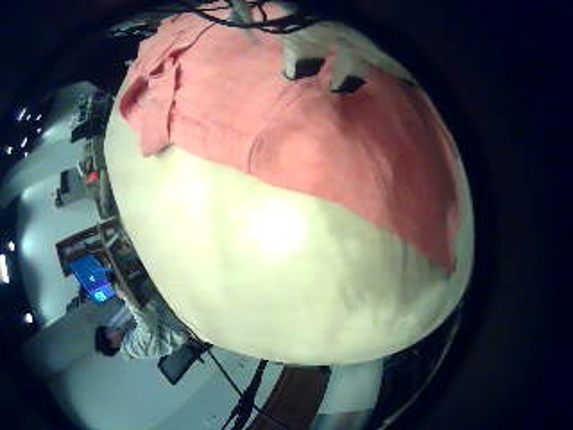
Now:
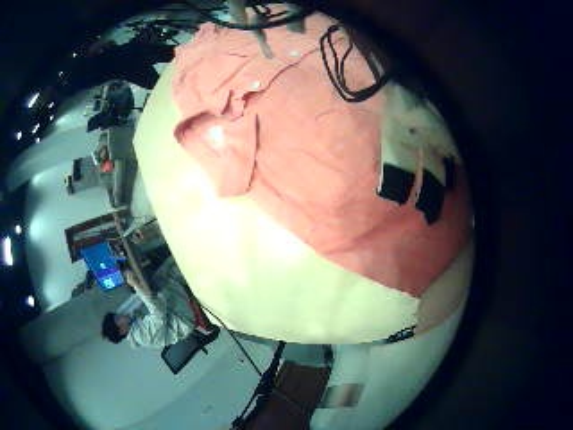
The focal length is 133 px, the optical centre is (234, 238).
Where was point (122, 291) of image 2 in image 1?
[114, 303]
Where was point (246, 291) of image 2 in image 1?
[210, 304]
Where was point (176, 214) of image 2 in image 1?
[135, 217]
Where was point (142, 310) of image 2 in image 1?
[132, 322]
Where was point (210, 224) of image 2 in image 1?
[160, 225]
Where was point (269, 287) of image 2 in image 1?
[232, 301]
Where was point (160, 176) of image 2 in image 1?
[120, 179]
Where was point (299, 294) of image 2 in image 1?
[271, 311]
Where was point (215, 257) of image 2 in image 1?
[172, 264]
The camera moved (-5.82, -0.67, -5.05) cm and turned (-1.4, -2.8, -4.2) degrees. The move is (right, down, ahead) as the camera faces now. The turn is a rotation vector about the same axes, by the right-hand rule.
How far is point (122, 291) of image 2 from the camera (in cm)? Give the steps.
In image 1: (114, 303)
Lens distortion: too large to triangulate
Depth ~ 186.5 cm
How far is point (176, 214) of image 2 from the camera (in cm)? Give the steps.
In image 1: (135, 217)
Lens distortion: too large to triangulate
Depth ~ 30.8 cm
